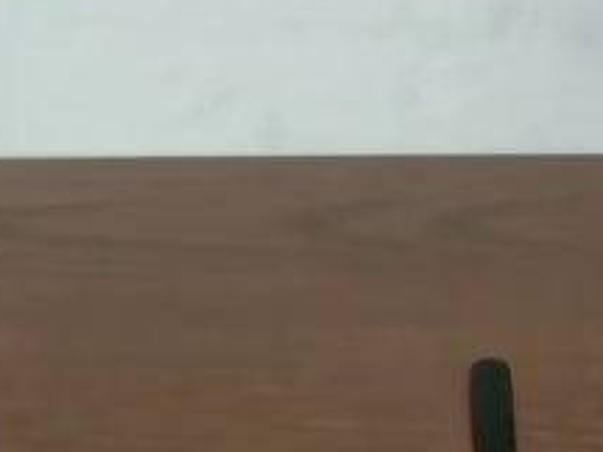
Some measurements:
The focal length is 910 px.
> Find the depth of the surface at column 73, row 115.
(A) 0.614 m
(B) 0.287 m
A
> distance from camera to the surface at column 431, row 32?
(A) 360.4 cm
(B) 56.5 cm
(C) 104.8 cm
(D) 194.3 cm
B
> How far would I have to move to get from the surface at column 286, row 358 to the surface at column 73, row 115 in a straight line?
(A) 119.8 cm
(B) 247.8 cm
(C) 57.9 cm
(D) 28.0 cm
D
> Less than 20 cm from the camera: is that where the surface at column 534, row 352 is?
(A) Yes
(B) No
B
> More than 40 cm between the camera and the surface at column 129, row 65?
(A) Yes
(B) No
A
